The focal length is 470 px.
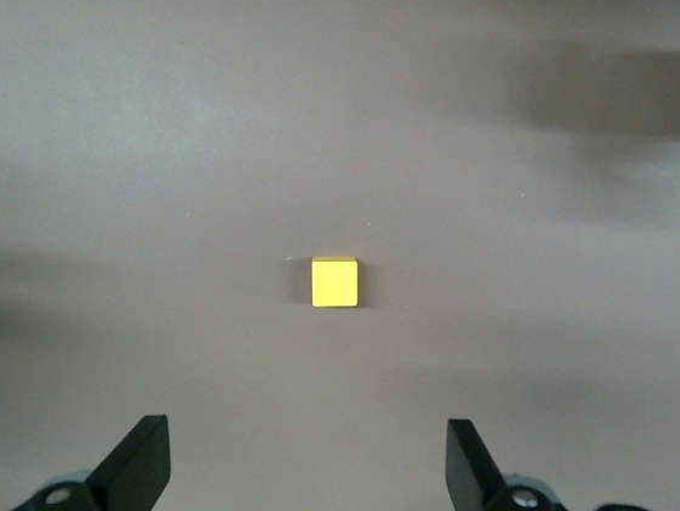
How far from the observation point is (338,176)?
1.814ft

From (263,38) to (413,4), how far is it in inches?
6.81

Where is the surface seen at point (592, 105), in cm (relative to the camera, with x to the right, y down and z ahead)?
(28.8, -17.1, 53.4)

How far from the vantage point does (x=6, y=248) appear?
0.575 m

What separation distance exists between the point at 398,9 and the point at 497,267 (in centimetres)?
31.6

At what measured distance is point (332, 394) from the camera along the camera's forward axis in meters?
0.587

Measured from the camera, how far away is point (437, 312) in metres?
0.570

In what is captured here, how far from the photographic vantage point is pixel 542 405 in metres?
0.580

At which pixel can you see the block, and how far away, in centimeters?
(335,283), 51.5 centimeters

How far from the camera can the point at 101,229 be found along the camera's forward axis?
22.40 inches

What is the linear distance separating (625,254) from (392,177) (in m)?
0.292

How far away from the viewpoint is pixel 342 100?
542 millimetres

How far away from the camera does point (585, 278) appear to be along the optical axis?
559 millimetres

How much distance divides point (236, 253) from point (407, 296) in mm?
211

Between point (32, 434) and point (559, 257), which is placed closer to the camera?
point (559, 257)

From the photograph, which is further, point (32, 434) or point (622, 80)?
point (32, 434)

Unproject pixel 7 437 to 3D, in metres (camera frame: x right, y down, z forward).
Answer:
(-0.429, 0.235, 0.606)
